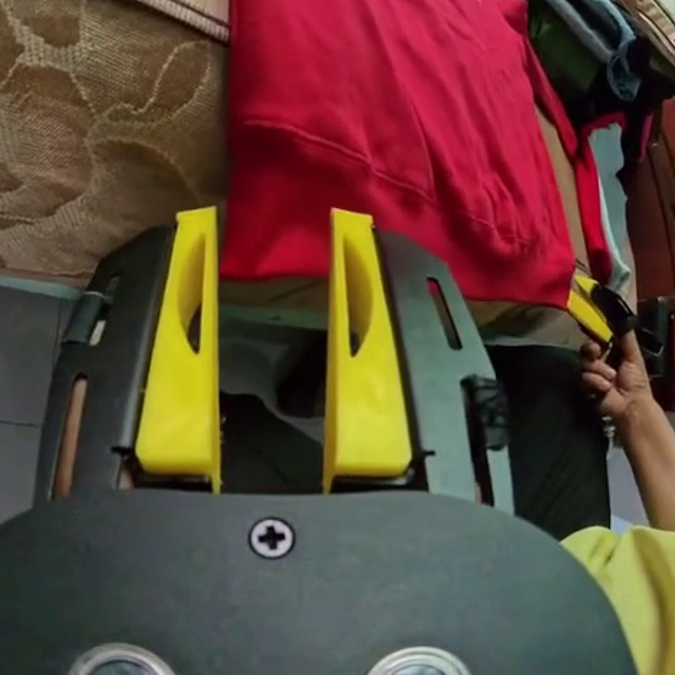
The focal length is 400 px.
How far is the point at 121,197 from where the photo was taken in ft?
0.49

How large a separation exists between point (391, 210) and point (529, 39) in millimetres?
882

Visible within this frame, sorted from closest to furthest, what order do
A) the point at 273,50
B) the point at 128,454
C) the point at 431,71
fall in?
the point at 128,454
the point at 273,50
the point at 431,71

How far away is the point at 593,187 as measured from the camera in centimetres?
83.6

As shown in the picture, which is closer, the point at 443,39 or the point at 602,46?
the point at 443,39

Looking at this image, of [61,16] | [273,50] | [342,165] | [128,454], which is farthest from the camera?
[342,165]

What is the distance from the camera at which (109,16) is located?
0.329 ft

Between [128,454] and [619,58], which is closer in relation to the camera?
[128,454]

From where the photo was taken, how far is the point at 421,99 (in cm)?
23.6

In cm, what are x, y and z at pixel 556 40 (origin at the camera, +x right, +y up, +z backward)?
(55.4, 63.7, -71.2)

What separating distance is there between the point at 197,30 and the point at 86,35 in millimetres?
47

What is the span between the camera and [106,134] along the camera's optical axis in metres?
0.13

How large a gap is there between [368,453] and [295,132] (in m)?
0.12

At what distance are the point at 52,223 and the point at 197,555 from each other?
16.4 cm

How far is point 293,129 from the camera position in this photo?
14.2 cm

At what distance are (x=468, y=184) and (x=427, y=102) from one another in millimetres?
66

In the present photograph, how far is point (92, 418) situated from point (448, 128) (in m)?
0.29

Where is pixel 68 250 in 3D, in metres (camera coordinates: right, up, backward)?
(-0.131, 0.036, -0.167)

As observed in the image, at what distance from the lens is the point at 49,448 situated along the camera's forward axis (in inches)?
2.49

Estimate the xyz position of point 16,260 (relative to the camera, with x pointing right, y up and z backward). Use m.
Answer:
(-0.161, 0.029, -0.161)

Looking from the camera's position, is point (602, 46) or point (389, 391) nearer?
point (389, 391)

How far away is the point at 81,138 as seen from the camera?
12.2 cm

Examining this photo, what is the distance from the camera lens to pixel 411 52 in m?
0.23
